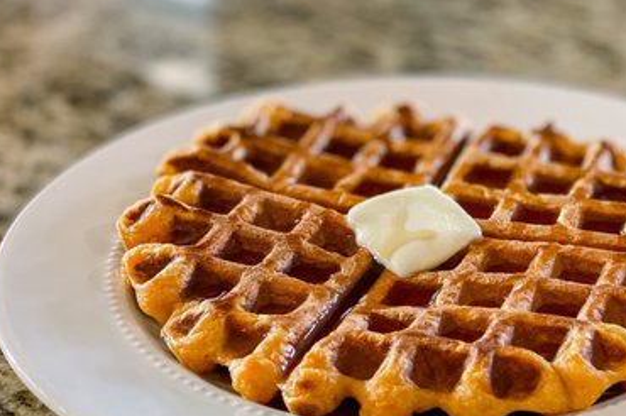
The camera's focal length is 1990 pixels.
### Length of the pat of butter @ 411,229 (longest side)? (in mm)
Roughly 40 millimetres.

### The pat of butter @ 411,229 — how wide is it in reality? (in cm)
Roughly 2.7 centimetres.

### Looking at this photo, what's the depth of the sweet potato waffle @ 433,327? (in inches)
Roughly 22.5 inches.

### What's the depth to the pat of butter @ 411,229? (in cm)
Roughly 60.7 centimetres.

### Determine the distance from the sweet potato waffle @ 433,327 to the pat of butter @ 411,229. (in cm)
Roughly 4.6 centimetres.

